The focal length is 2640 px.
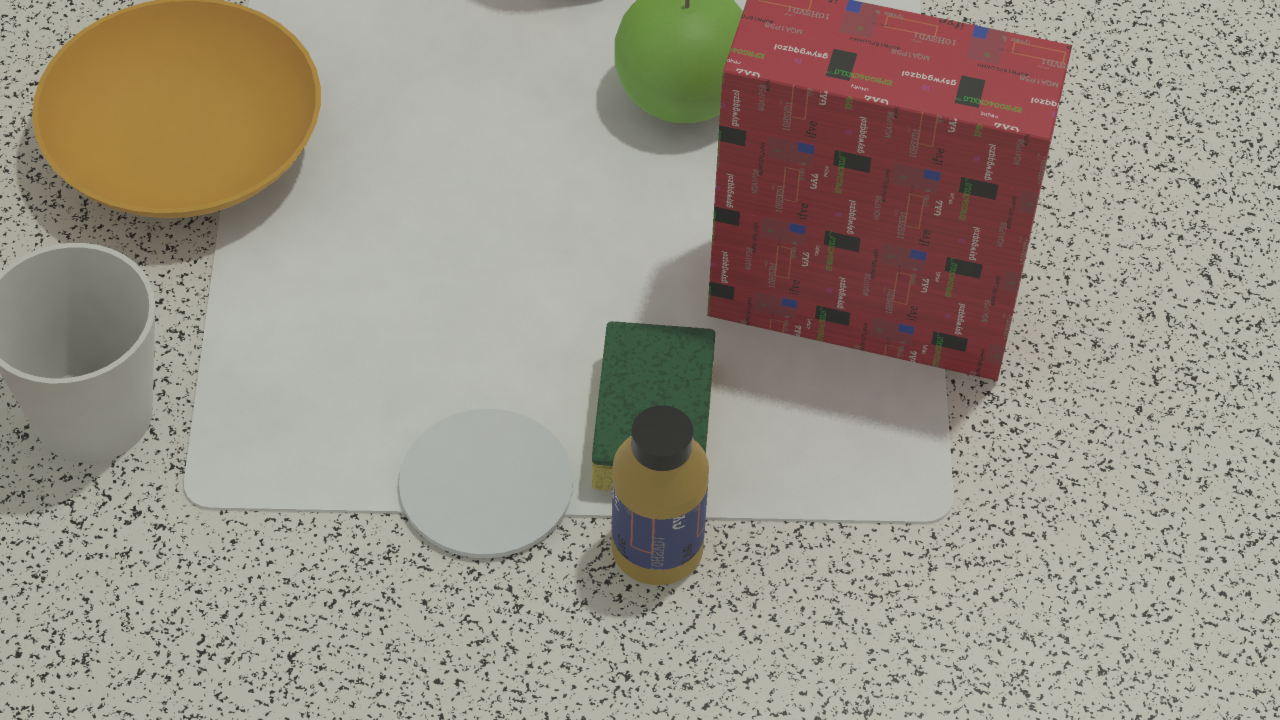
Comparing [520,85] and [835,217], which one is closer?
[835,217]

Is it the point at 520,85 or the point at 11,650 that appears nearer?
the point at 11,650

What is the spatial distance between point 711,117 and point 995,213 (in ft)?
0.81

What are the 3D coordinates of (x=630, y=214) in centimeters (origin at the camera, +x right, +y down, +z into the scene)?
(-0.5, -8.2, 149.5)

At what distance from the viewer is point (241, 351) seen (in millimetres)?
1434

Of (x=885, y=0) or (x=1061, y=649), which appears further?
(x=885, y=0)

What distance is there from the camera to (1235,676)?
1.33m

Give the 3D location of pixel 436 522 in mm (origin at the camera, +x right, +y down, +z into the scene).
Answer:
(-105, 84, 1367)

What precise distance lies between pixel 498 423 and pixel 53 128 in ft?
1.04

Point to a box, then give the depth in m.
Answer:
(880, 178), 1.324 m

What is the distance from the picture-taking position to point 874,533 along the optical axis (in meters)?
1.38

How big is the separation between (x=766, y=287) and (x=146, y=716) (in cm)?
39.5

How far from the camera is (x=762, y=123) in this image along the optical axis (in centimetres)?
131.4

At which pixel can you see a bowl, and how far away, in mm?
[177,107], 1530 mm

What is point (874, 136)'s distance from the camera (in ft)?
4.26

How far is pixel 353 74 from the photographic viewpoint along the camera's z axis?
1.55 metres

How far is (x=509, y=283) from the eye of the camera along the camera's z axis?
1.46m

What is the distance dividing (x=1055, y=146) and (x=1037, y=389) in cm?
17.5

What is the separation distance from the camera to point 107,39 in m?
1.53
